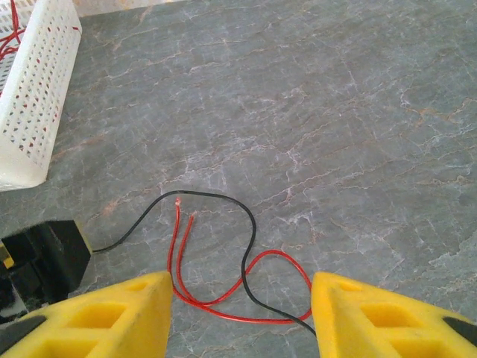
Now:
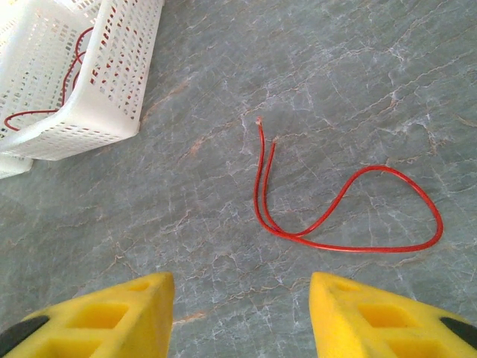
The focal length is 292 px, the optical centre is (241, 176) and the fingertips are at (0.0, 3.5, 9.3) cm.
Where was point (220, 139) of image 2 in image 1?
[138, 204]
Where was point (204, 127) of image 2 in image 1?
[120, 188]
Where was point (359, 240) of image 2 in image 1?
[259, 312]
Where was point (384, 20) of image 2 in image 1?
[285, 126]
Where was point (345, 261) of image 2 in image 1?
[247, 330]
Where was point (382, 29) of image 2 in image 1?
[283, 133]
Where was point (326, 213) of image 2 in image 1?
[233, 287]
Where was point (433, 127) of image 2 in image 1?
[314, 222]
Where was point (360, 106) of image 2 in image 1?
[264, 195]
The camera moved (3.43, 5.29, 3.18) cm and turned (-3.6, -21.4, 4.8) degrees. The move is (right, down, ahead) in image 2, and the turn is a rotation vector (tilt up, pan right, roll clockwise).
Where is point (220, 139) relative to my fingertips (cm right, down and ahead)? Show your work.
Same point in image 1: (138, 204)
Lens distortion: small
Corrected for the turn = (138, 204) rotated by (3.6, 21.4, -4.8) degrees = (253, 188)
Parallax in y = 188 - 139 = 49 px
Pixels from centre = 188 - 176 = 12 px
Depth = (focal length * move down - pixels from centre * move ahead) / parallax = (292 * 5.29 - 12 * 3.18) / 49 = (1544.68 - 38.16) / 49 = 1506.52 / 49 = 30.7 cm
Right of the camera = (x - centre x) * depth / focal length = (220 - 241) * 30.7 / 292 = -2.2 cm
Down from the camera = (y - centre y) * depth / focal length = (139 - 176) * 30.7 / 292 = -3.9 cm
From the fingertips = (right, down, depth) - fingertips = (-2.2, -3.9, 30.7) - (0.0, 3.5, 9.3) = (-2.2, -7.4, 21.4) cm
Between the fingers? no
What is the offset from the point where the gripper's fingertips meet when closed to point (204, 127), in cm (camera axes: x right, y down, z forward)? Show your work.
Same point in image 1: (120, 188)
Lens distortion: small
Corrected for the turn = (120, 188) rotated by (3.6, 21.4, -4.8) degrees = (236, 174)
Parallax in y = 174 - 127 = 47 px
Pixels from centre = 174 - 176 = -2 px
Depth = (focal length * move down - pixels from centre * move ahead) / parallax = (292 * 5.29 - (-2) * 3.18) / 47 = (1544.68 - (-6.36)) / 47 = 1551.04 / 47 = 33.0 cm
Right of the camera = (x - centre x) * depth / focal length = (204 - 241) * 33.0 / 292 = -4.2 cm
Down from the camera = (y - centre y) * depth / focal length = (127 - 176) * 33.0 / 292 = -5.5 cm
From the fingertips = (right, down, depth) - fingertips = (-4.2, -5.5, 33.0) - (0.0, 3.5, 9.3) = (-4.2, -9.0, 23.7) cm
Between the fingers? no
